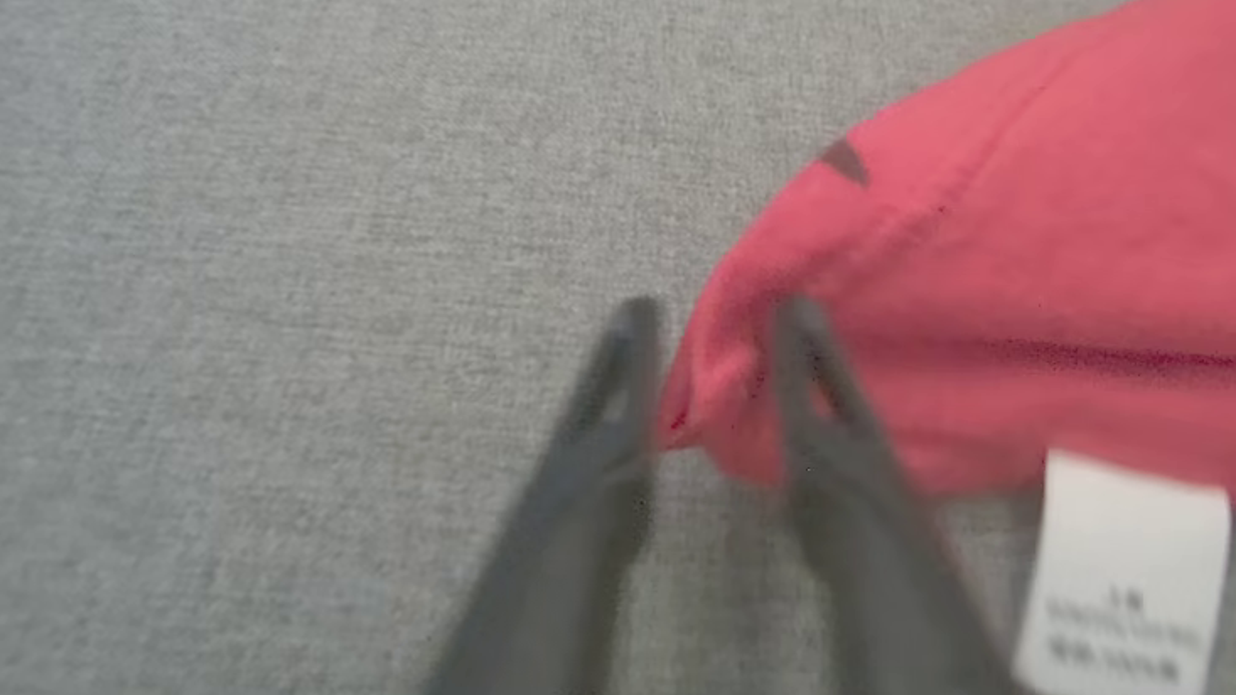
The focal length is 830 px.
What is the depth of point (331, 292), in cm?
12.5
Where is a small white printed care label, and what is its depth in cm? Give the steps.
Location: (1135, 528)
Opposite edges: (1034, 573), (1219, 604)
Apparent size = sqrt((1219 - 1034)**2 + (604 - 573)**2) = 188 px
Physical size ~ 2.8 cm
Depth = focal length * physical size / apparent size = 830 * 2.8 / 188 = 12.4 cm
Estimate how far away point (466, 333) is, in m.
0.124
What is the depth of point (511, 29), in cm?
16.4
